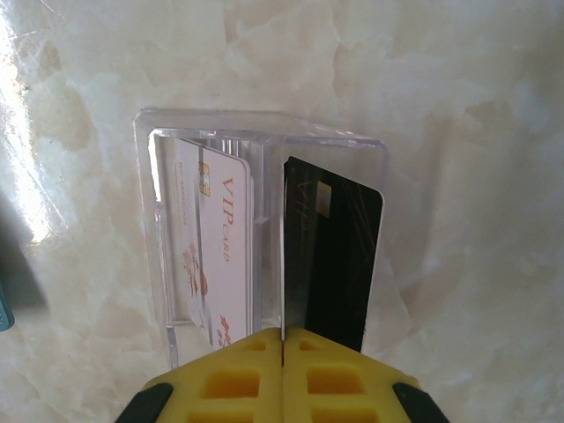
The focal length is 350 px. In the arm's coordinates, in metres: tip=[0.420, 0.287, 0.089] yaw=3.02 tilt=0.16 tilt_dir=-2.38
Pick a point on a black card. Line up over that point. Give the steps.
Black card: pixel (339, 256)
Where the gripper would land: (266, 240)
Offset right in the image ≈ 0.021 m
Offset up in the image ≈ 0.016 m, after correcting for the viewing angle (in raw pixels, the point is below the landing spot)
Image right, in the arm's axes = (cos(yaw), sin(yaw)) = (cos(3.02), sin(3.02)) = (-0.993, 0.121)
Image up, in the arm's axes = (-sin(yaw), cos(yaw)) = (-0.121, -0.993)
Move = offset right × image right + offset up × image up = 0.021 × (-0.993, 0.121) + 0.016 × (-0.121, -0.993) = (-0.023, -0.013) m
Target = tip + move = (0.420, 0.287) + (-0.023, -0.013) = (0.397, 0.274) m
Distance to move = √((-0.023)² + (-0.013)²) = 0.026 m
Lined up to begin with (within 0.02 m)? 0.026 ≥ 0.02, so no
